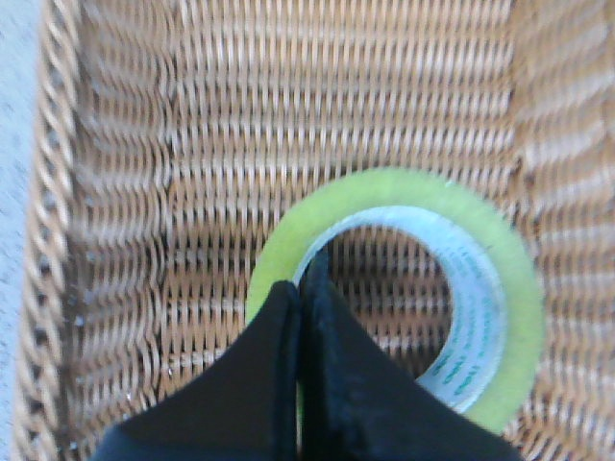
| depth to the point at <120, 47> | 20.0 cm |
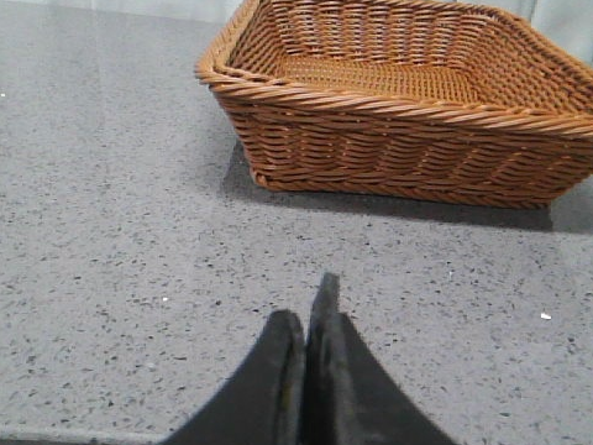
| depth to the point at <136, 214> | 30.3 cm |
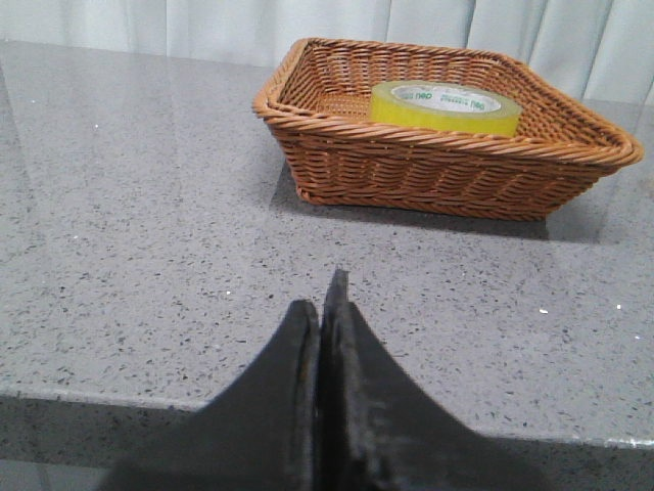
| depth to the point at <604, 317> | 25.5 cm |
